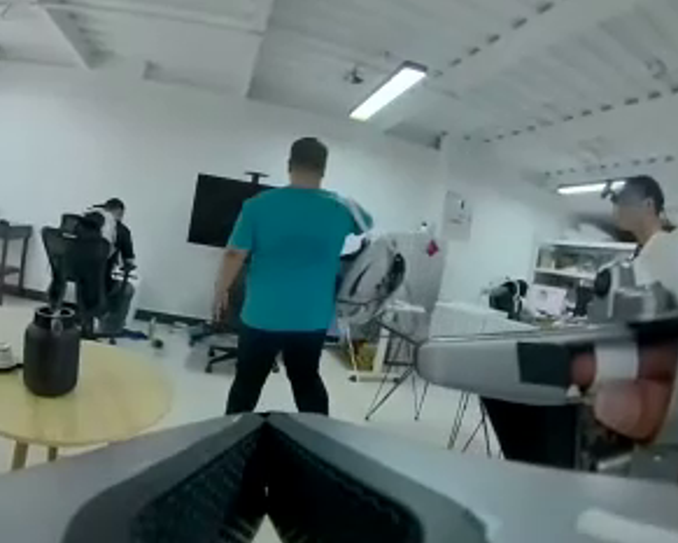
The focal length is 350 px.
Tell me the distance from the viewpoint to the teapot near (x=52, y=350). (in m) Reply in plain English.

Roughly 0.60 m from the viewpoint.

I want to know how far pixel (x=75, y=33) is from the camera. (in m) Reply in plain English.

Looks like 2.40 m.

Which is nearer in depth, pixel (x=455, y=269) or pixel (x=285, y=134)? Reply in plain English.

pixel (x=285, y=134)

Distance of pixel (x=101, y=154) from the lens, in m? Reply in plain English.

Around 3.15 m.

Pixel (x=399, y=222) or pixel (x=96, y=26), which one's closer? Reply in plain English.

pixel (x=96, y=26)

